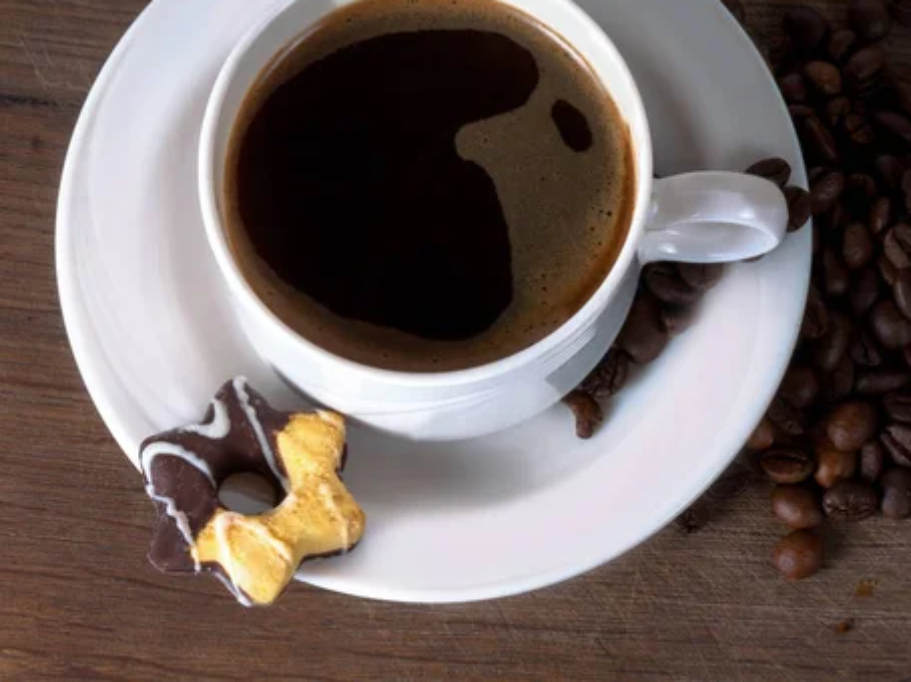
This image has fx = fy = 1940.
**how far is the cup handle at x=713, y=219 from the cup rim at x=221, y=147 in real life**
~9.3 cm

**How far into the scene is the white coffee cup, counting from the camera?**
37.2 cm or so.

